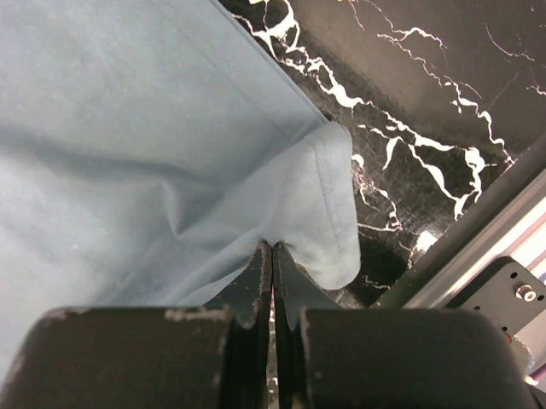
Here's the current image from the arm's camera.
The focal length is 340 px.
point [239, 201] range from camera:
0.224 m.
lens-to-point [227, 198] distance:
0.227 m.
camera-to-point [72, 107] distance:
0.199 m.
